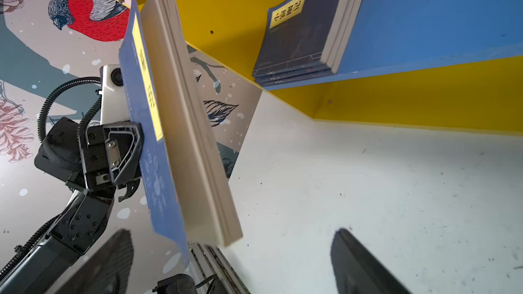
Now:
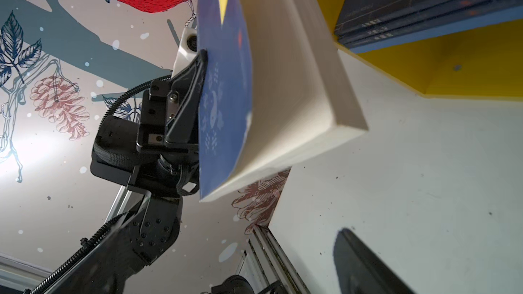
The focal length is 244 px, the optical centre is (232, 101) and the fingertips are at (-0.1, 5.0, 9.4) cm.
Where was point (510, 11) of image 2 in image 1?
[327, 77]
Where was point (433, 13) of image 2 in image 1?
[298, 73]
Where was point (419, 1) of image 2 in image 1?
[291, 66]
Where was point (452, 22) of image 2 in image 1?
[307, 79]
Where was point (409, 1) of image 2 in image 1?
[287, 64]
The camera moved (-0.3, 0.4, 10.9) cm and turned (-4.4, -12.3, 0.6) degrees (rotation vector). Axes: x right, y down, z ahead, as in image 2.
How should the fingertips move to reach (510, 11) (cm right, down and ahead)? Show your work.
Same point in image 1: (327, 77)
Lens distortion: small
Corrected for the turn = (327, 77) rotated by (4.4, 12.3, -0.6) degrees = (395, 52)
Disparity in x = 395 − 510 = -115 px
Pixels from centre = 395 − 232 = 163 px
Depth = (focal length × move right − pixels from centre × move ahead) / disparity = (244 × (-0.3) − 163 × 10.9) / (-115) = (-73.2 − 1776.7) / (-115) = -1849.9 / (-115) = 16.1 cm
Right of the camera ≈ 18.4 cm
Down from the camera ≈ -5.6 cm
Offset = (right, down, depth) − fingertips = (18.4, -5.6, 16.1) − (-0.1, 5.0, 9.4) = (18.5, -10.6, 6.7) cm
Would the fingertips close on that exact spot? no
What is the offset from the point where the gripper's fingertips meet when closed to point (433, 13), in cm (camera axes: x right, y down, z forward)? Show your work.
Same point in image 1: (298, 73)
Lens distortion: small
Corrected for the turn = (298, 73) rotated by (4.4, 12.3, -0.6) degrees = (360, 49)
Disparity in x = 360 − 433 = -73 px
Pixels from centre = 360 − 232 = 128 px
Depth = (focal length × move right − pixels from centre × move ahead) / disparity = (244 × (-0.3) − 128 × 10.9) / (-73) = (-73.2 − 1395.2) / (-73) = -1468.4 / (-73) = 20.1 cm
Right of the camera ≈ 16.6 cm
Down from the camera ≈ -6.8 cm
Offset = (right, down, depth) − fingertips = (16.6, -6.8, 20.1) − (-0.1, 5.0, 9.4) = (16.7, -11.8, 10.7) cm
Would the fingertips close on that exact spot? no
